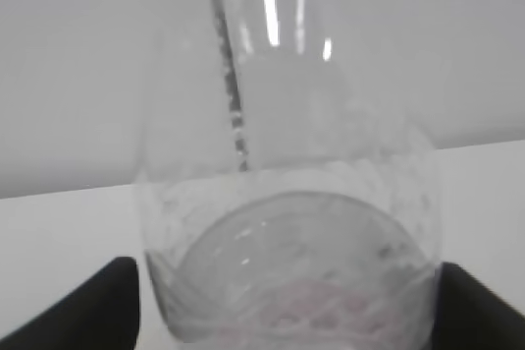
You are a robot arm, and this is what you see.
### how far to the bottle from the fingertips
Tell me briefly.
27.7 cm from the fingertips.

